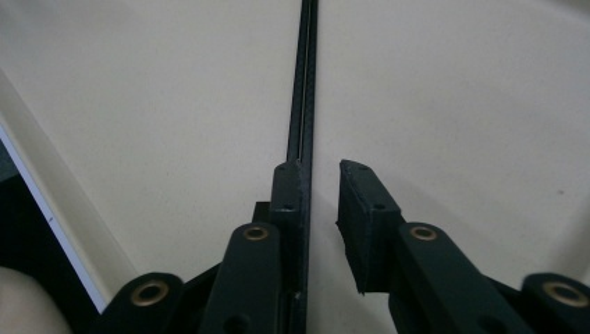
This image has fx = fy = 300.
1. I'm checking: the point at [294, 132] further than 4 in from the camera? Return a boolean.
True
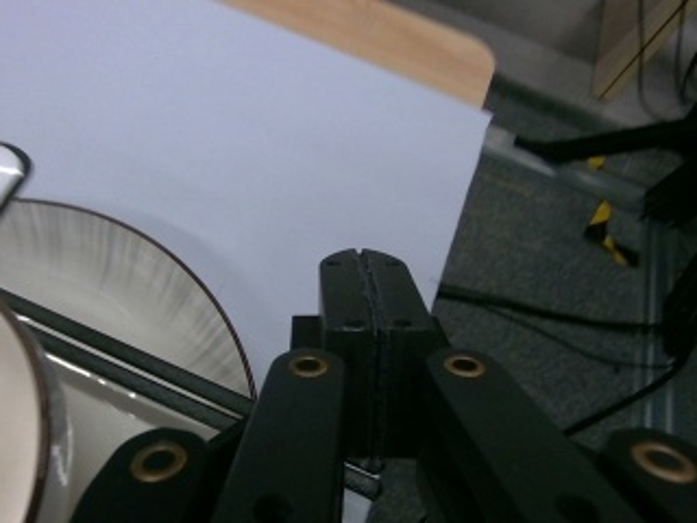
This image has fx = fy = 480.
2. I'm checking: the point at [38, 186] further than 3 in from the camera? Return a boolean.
True
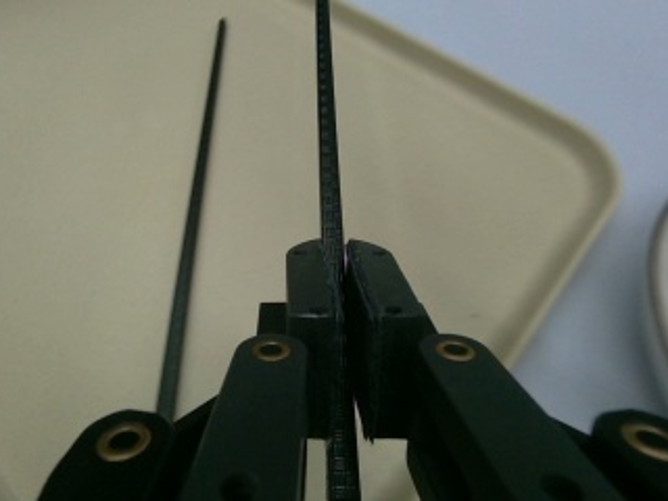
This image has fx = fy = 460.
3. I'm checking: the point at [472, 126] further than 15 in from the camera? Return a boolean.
False
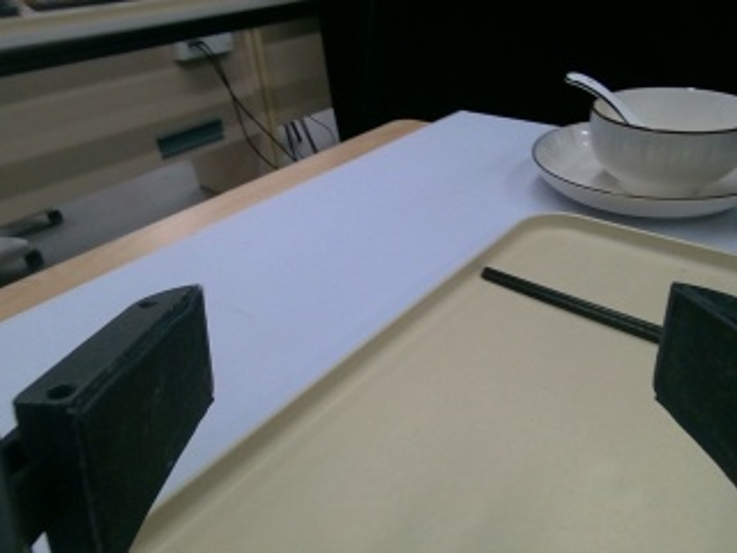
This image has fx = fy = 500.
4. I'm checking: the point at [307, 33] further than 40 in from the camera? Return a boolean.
True
